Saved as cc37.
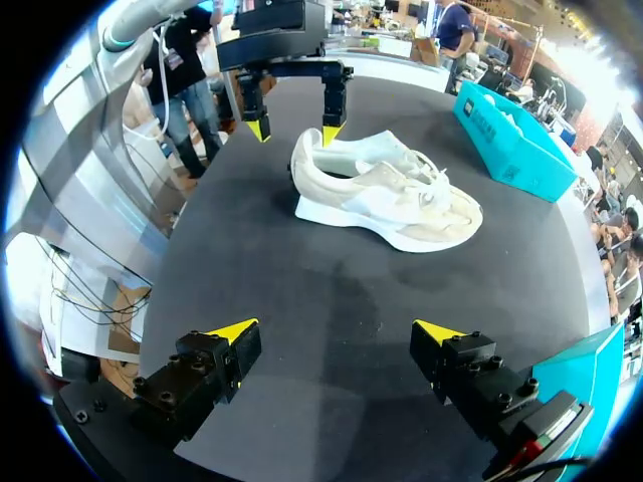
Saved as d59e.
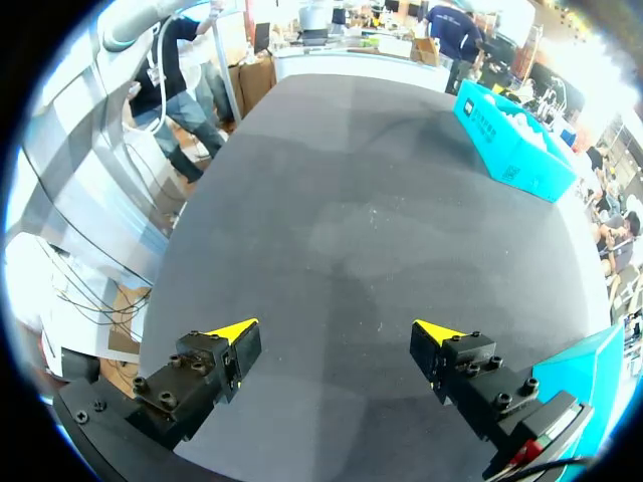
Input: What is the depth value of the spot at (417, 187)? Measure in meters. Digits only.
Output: 0.351
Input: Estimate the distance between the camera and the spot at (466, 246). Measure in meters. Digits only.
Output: 0.297
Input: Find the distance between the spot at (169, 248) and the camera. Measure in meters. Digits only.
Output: 0.284
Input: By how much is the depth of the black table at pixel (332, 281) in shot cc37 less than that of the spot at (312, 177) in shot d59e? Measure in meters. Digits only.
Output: 0.086
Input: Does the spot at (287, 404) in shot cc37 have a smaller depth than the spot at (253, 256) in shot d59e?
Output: yes
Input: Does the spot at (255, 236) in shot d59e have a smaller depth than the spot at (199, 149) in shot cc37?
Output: yes
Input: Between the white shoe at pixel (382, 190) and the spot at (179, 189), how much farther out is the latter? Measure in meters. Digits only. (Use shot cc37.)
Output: 0.781
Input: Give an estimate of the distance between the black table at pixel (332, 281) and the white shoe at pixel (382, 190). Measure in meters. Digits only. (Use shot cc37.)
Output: 0.129
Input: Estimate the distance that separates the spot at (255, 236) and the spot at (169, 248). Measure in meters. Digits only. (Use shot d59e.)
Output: 0.172
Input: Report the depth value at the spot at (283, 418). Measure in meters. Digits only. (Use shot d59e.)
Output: 0.185
